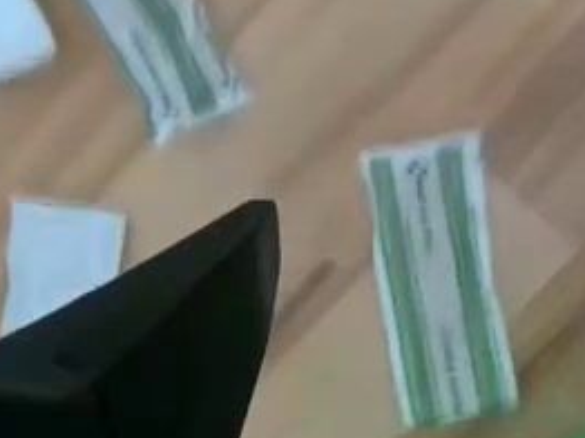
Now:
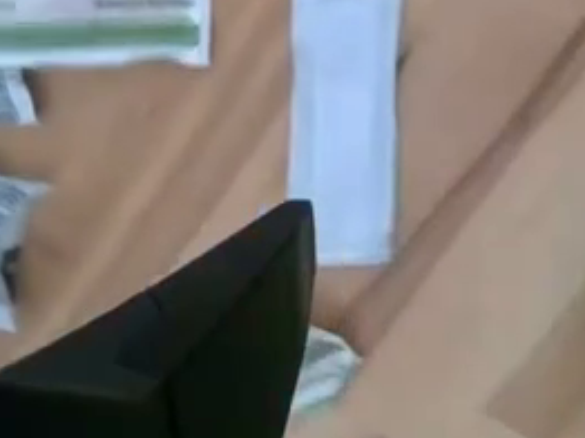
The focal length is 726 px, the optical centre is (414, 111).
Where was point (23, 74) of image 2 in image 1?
out of view
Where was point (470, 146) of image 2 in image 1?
hidden
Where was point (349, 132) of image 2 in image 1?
hidden
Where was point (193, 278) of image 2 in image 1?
on the gripper
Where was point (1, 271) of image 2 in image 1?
out of view
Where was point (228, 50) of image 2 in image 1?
out of view
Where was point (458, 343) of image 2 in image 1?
out of view
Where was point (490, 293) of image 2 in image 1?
out of view
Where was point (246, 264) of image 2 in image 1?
on the gripper
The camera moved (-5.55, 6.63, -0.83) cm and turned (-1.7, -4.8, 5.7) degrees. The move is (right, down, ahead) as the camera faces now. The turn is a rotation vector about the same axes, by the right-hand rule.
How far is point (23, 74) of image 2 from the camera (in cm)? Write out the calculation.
Match in image 1: out of view, so can't triangulate
Estimated depth ≈ 22.2 cm
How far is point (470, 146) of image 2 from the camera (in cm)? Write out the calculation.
Match in image 1: hidden, so can't triangulate
Estimated depth ≈ 22.5 cm
